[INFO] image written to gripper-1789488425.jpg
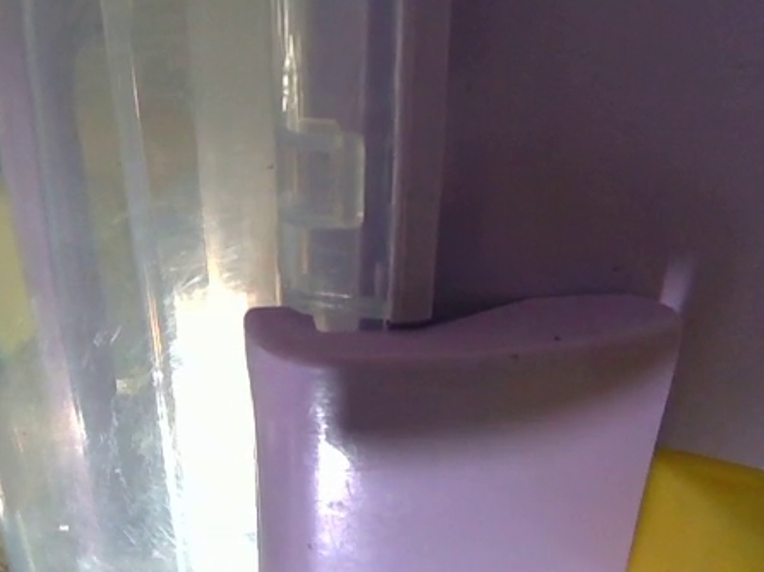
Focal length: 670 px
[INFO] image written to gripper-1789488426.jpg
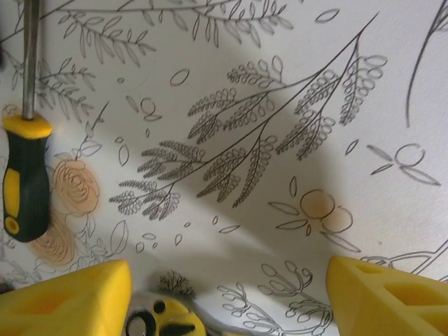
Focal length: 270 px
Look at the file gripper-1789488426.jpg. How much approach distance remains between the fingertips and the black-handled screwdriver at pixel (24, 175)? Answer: ~0.034 metres
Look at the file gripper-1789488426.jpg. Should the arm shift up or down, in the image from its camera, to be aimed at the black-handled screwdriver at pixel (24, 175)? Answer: up
